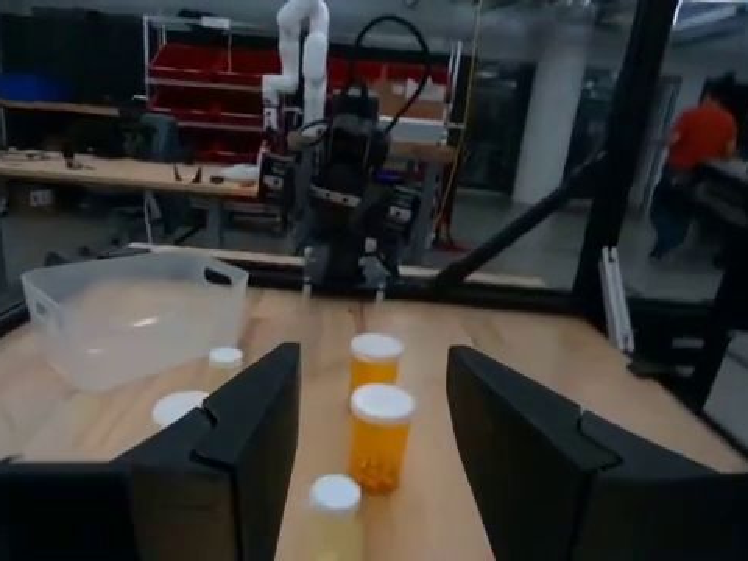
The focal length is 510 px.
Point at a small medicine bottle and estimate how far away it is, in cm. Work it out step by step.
Position in the image: (335, 493)
Endpoints: (310, 517), (357, 517)
Span in pixels = 357 - 310 = 47 px
True span ≈ 2.5 cm
Distance from the camera = focal length * true span / span in pixels = 510 * 2.5 / 47 = 27.1 cm
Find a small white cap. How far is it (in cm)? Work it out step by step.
Position in the image: (376, 348)
Endpoints: (351, 348), (402, 348)
Span in pixels = 402 - 351 = 51 px
True span ≈ 4.5 cm
Distance from the camera = focal length * true span / span in pixels = 510 * 4.5 / 51 = 45.0 cm
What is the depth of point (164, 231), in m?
3.350
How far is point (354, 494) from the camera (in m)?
0.269
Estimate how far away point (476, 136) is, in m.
4.545
